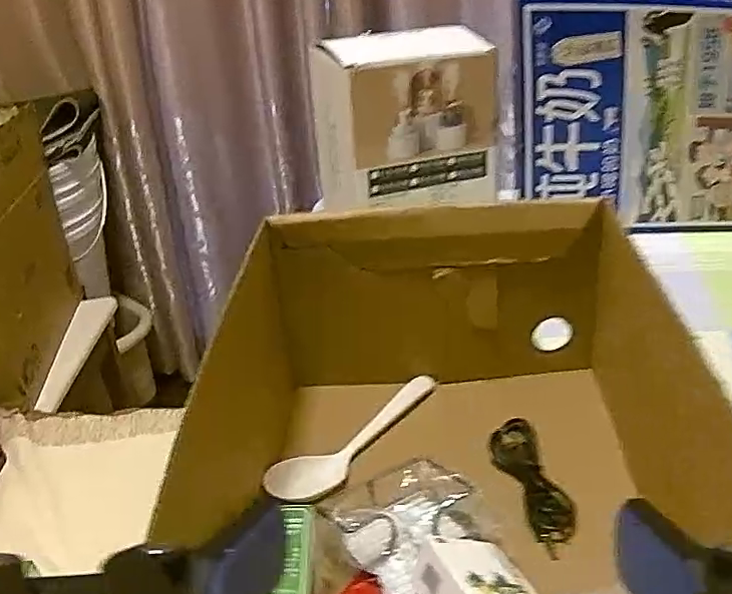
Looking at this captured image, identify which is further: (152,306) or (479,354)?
(152,306)

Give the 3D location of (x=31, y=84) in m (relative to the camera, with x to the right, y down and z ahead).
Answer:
(-0.809, -0.508, 1.622)

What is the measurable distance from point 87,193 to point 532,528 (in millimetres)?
1302

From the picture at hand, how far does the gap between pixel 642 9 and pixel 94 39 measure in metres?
1.278

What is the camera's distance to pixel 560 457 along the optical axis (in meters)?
0.431

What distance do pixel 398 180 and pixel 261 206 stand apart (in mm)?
1142

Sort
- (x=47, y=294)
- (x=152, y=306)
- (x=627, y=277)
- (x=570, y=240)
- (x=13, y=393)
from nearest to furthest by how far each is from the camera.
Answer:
(x=627, y=277), (x=570, y=240), (x=13, y=393), (x=47, y=294), (x=152, y=306)

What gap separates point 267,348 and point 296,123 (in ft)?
4.106

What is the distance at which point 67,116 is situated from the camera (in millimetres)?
1424

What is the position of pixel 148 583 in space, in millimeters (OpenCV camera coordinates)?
(-28, 36, 88)

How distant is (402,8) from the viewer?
1.454m

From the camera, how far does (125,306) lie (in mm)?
1618

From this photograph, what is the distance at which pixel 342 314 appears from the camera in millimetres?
487

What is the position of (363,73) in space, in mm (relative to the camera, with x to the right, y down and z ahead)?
(-4, -178, 579)

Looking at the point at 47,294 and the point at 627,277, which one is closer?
the point at 627,277

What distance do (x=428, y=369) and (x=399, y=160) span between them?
0.664 feet

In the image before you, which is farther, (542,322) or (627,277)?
(542,322)

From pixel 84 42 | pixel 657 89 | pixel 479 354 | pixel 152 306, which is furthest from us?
pixel 152 306

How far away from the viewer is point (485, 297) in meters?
0.470

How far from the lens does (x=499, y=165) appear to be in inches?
25.63

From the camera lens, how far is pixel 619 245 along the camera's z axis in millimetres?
407

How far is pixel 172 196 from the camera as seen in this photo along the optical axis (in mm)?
1685

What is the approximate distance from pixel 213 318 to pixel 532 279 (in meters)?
1.436
